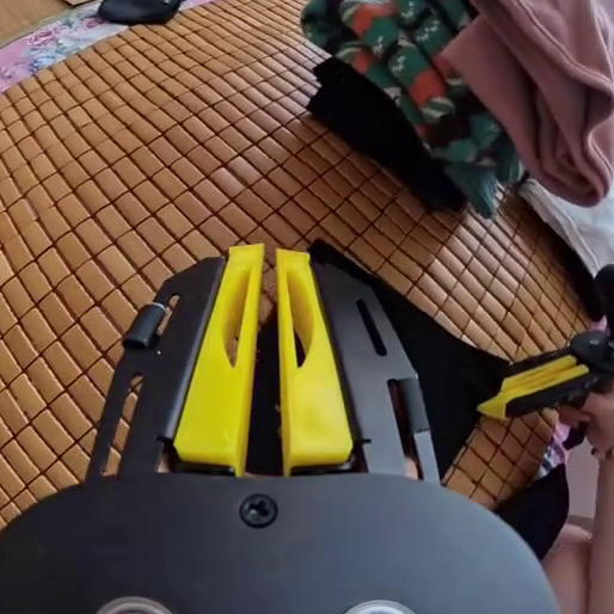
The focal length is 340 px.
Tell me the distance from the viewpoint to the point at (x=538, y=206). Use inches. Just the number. 16.8
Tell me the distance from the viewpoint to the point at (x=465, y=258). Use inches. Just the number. 15.9
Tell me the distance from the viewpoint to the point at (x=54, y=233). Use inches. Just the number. 10.9
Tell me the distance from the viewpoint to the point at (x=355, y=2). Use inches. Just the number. 10.2
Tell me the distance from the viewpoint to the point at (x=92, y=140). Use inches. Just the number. 12.3
